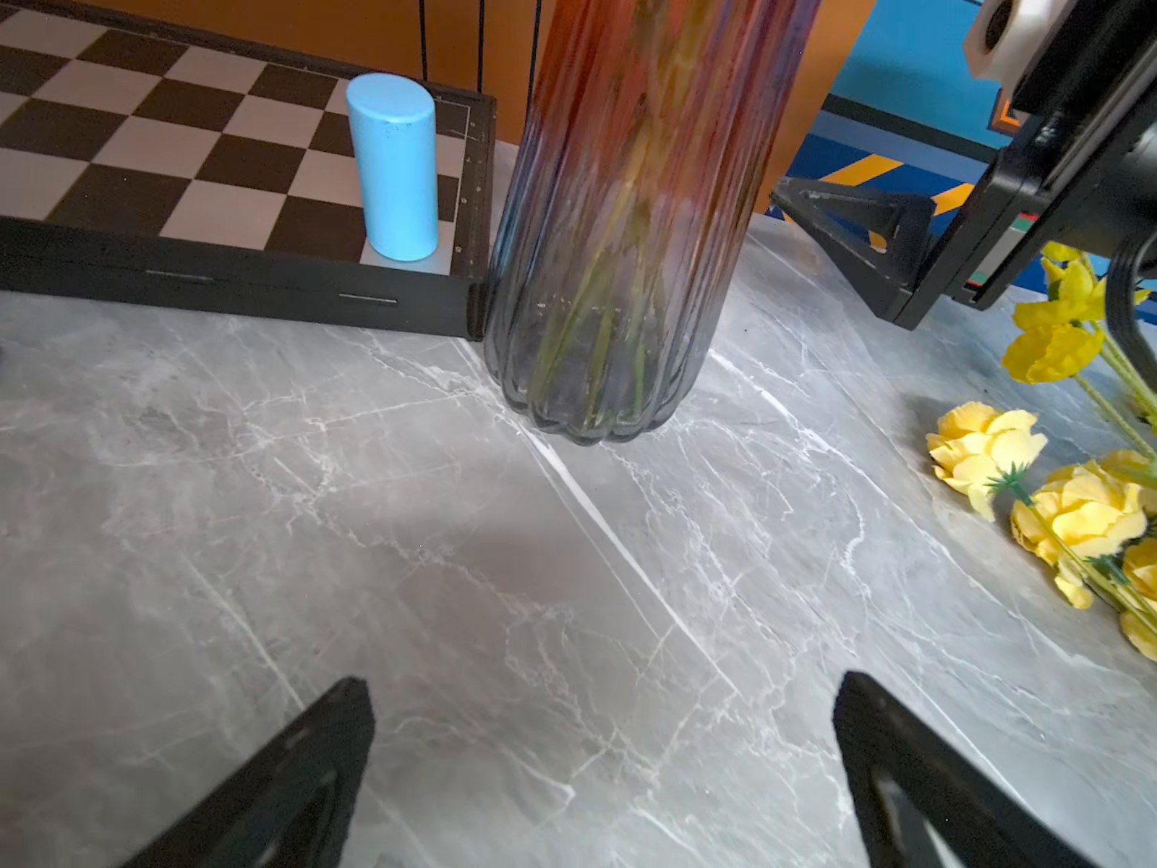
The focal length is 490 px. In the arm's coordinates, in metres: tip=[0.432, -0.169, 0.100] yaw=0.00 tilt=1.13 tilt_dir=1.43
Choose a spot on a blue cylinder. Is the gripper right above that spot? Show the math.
Blue cylinder: pixel (393, 166)
Where the gripper would land: (537, 746)
Gap right in the picture ≈ -0.080 m
Gap up in the picture ≈ 0.161 m
Picture right, in the arm's axes = (cos(yaw), sin(yaw)) = (cos(0.00), sin(0.00)) = (1.000, 0.000)
Picture up, in the arm's axes = (-sin(yaw), cos(yaw)) = (0.000, 1.000)
Move = gap right × picture right + gap up × picture up = -0.080 × (1.000, 0.000) + 0.161 × (0.000, 1.000) = (-0.080, 0.161) m
Goal = tip + move = (0.432, -0.169) + (-0.080, 0.161) = (0.352, -0.008) m
Distance to move = √((-0.080)² + 0.161²) = 0.180 m
Lined up (within 0.02 m)? 0.180 ≥ 0.02, so no
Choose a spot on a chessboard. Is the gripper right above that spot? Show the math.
Chessboard: pixel (152, 150)
Where the gripper would land: (537, 746)
Gap right in the picture ≈ -0.190 m
Gap up in the picture ≈ 0.199 m
Picture right, in the arm's axes = (cos(yaw), sin(yaw)) = (cos(0.00), sin(0.00)) = (1.000, 0.000)
Picture up, in the arm's axes = (-sin(yaw), cos(yaw)) = (0.000, 1.000)
Move = gap right × picture right + gap up × picture up = -0.190 × (1.000, 0.000) + 0.199 × (0.000, 1.000) = (-0.190, 0.199) m
Goal = tip + move = (0.432, -0.169) + (-0.190, 0.199) = (0.242, 0.030) m
Distance to move = √((-0.190)² + 0.199²) = 0.275 m
Lined up (within 0.02 m)? 0.275 ≥ 0.02, so no
